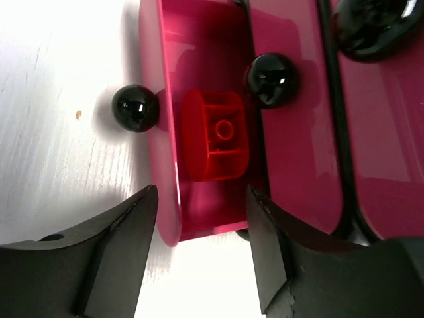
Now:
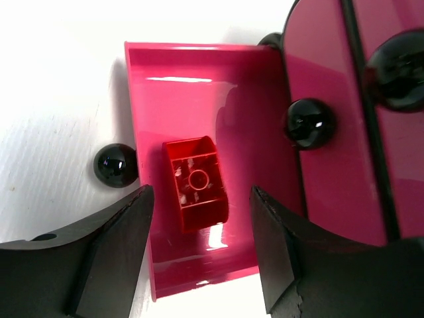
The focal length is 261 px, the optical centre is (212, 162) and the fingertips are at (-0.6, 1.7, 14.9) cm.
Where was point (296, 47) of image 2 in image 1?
[261, 1]
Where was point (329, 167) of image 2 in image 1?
[290, 127]
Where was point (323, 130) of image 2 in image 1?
[286, 86]
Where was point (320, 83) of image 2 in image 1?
[285, 39]
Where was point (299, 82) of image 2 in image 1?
[263, 37]
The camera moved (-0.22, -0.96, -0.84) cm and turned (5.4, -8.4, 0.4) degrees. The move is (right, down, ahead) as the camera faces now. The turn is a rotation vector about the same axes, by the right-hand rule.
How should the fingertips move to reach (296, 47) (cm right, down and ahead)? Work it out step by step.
Match in image 1: (261, 1)
Lens distortion: small
With the camera's turn undone = (261, 1) rotated by (-5.4, 8.4, -0.4) degrees = (297, 27)
Disparity in y = 27 - 47 = -20 px
Pixels from centre = 27 - 162 = -135 px
Depth = (focal length · move down - pixels from centre · move ahead) / disparity = (261 · (-0.96) - (-135) · (-0.84)) / (-20) = (-250.56 - 113.4) / (-20) = -363.96 / (-20) = 18.2 cm
Right of the camera ≈ 5.9 cm
Down from the camera ≈ -8.2 cm
Offset = (right, down, depth) - fingertips = (5.9, -8.2, 18.2) - (-0.6, 1.7, 14.9) = (6.5, -9.9, 3.3) cm
Between the fingers? no
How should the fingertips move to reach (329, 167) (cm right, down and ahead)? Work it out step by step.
Match in image 1: (290, 127)
Lens distortion: small
With the camera's turn undone = (290, 127) rotated by (-5.4, 8.4, -0.4) degrees = (333, 150)
Disparity in y = 150 - 167 = -17 px
Pixels from centre = 150 - 162 = -12 px
Depth = (focal length · move down - pixels from centre · move ahead) / disparity = (261 · (-0.96) - (-12) · (-0.84)) / (-17) = (-250.56 - 10.08) / (-17) = -260.64 / (-17) = 15.3 cm
Right of the camera = (x - centre x) · depth / focal length = (329 - 212) · 15.3 / 261 = 6.9 cm
Down from the camera = (y - centre y) · depth / focal length = (167 - 162) · 15.3 / 261 = 0.3 cm
Offset = (right, down, depth) - fingertips = (6.9, 0.3, 15.3) - (-0.6, 1.7, 14.9) = (7.5, -1.4, 0.4) cm
Between the fingers? no
